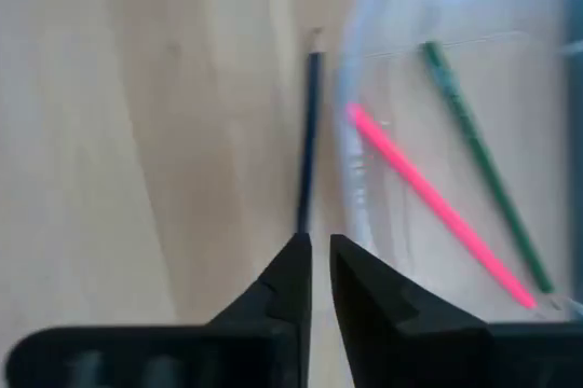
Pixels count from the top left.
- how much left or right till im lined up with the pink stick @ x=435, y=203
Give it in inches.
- 2.9 in to the right.
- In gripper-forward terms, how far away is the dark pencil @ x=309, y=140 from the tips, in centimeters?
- 9.4 cm.
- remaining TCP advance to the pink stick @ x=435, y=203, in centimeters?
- 8.9 cm.
